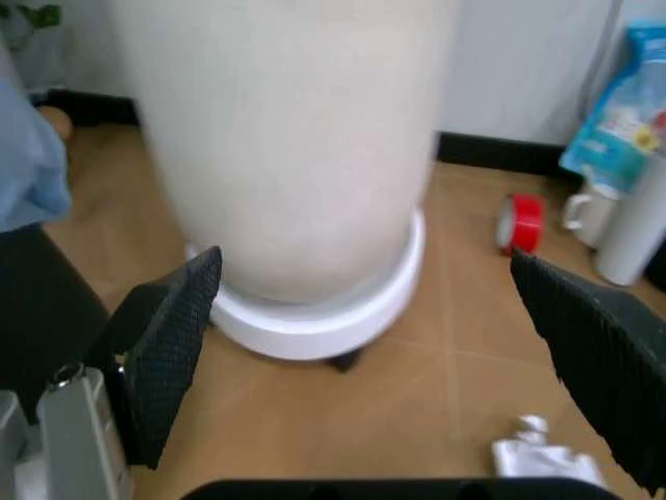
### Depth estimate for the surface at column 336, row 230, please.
roughly 409 mm

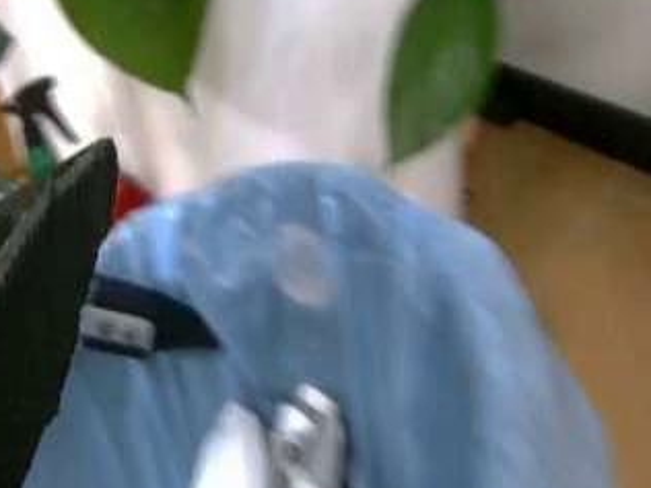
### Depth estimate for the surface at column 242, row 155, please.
roughly 619 mm

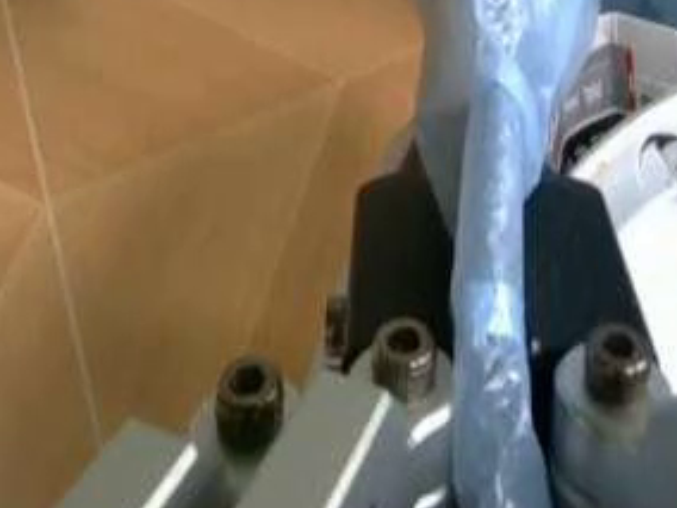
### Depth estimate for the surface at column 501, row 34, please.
roughly 108 mm

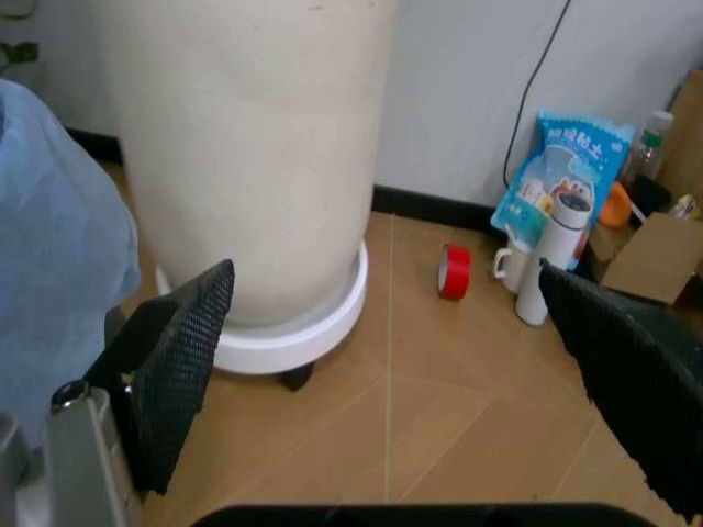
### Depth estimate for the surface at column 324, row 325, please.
roughly 617 mm

